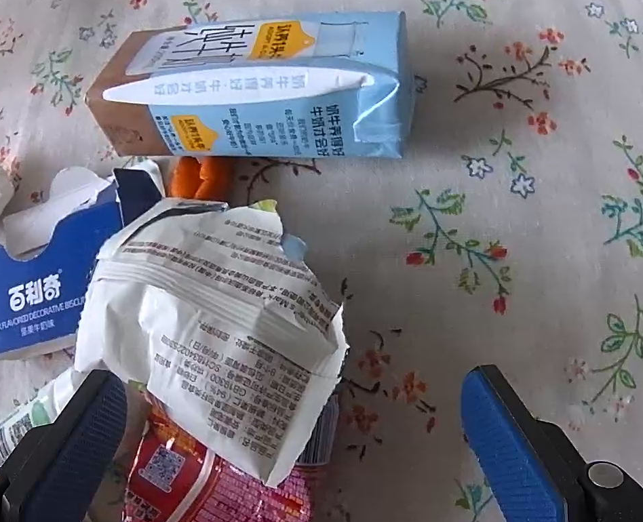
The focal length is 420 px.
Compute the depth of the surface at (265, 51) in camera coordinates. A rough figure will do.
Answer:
Approximately 152 mm.
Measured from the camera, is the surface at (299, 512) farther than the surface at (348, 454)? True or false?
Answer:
False.
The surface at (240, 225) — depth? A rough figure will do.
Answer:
Approximately 141 mm.
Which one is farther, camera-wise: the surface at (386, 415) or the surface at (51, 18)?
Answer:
The surface at (51, 18).
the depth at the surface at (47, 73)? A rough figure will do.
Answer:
Approximately 216 mm.
